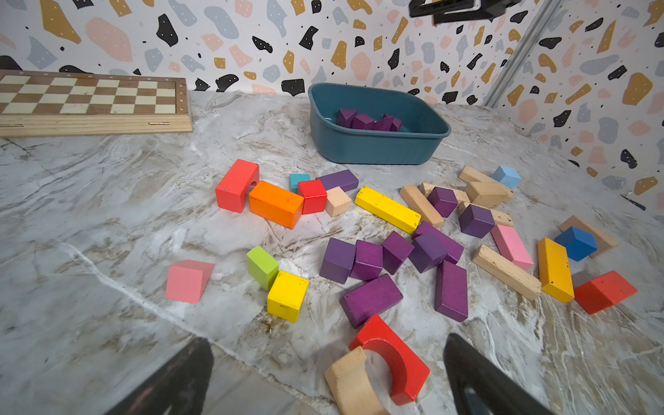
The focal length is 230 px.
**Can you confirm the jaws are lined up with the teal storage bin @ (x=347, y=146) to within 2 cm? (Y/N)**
N.

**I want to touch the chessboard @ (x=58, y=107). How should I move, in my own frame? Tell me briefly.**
33.6 cm to the left, 6.9 cm up and 25.4 cm forward.

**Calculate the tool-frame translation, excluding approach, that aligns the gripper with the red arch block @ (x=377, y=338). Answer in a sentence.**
Move 3.9 cm to the right and 8.1 cm down.

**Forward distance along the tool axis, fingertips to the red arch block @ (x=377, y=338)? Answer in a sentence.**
It's 6.4 cm.

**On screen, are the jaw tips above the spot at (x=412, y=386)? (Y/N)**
Y.

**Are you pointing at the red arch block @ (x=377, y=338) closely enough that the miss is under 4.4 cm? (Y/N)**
N.

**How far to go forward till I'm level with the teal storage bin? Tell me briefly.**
Still 30.4 cm.

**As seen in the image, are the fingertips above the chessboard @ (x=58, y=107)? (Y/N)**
N.

